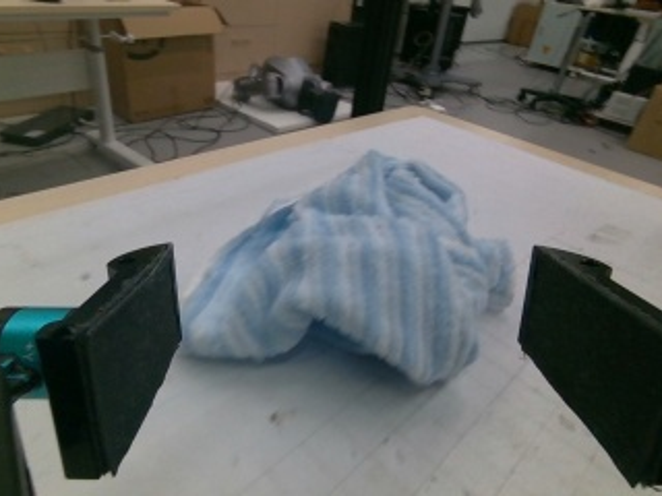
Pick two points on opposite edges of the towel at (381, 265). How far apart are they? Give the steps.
Physical size ≈ 18.6 cm
Endpoints: (221, 246), (512, 282)
Size in the image = √((512 − 221)² + (282 − 246)²) = 293 px
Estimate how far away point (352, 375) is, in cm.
23.7
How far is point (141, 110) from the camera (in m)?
2.243
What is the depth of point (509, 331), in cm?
27.4
